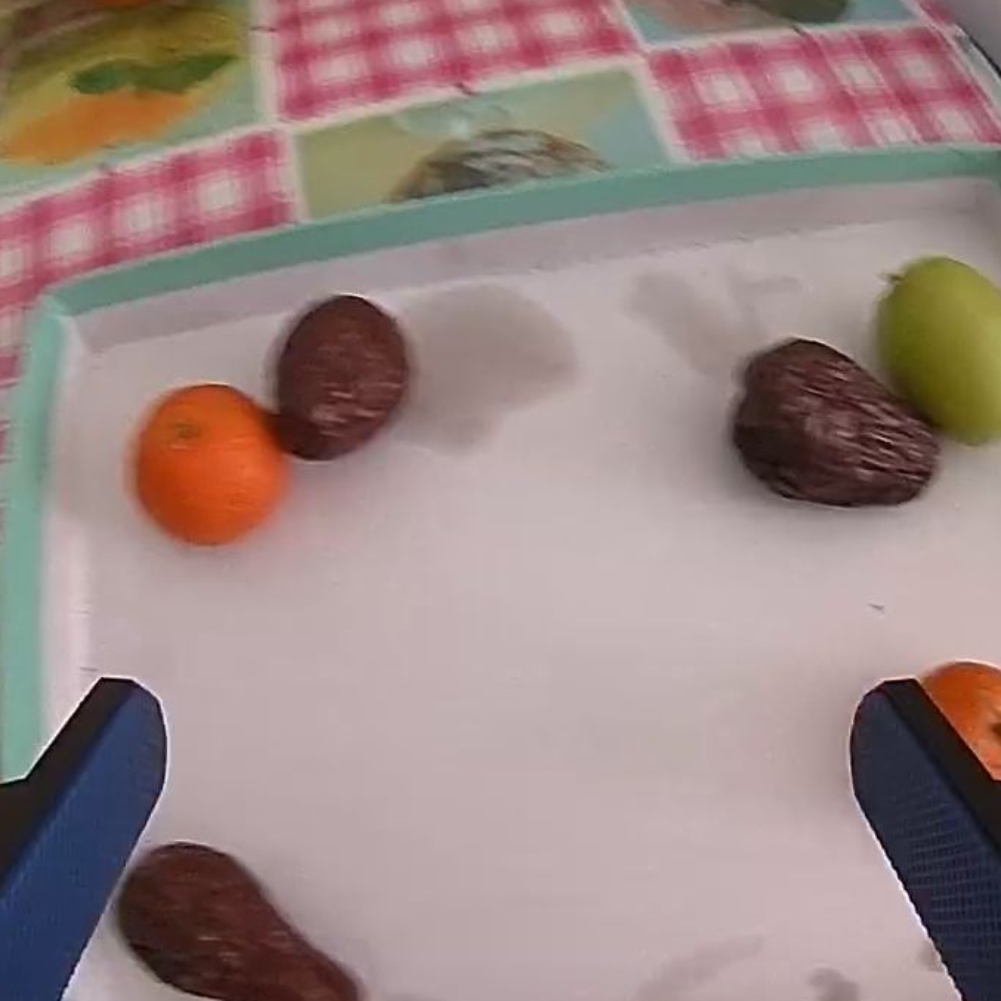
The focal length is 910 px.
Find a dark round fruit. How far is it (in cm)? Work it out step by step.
Location: (342, 374)
Endpoints: (271, 378), (413, 378)
Span in the image = 413 - 271 = 142 px
True span ≈ 3.3 cm
Depth = focal length * true span / span in the image = 910 * 3.3 / 142 = 21.1 cm
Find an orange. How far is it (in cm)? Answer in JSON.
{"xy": [985, 719], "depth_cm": 16.1}
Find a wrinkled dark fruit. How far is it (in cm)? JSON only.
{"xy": [830, 426], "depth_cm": 19.2}
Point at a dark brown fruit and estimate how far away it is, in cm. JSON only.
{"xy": [232, 935], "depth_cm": 15.0}
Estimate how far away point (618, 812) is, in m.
0.184
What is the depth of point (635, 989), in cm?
16.6
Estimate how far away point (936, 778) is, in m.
0.085
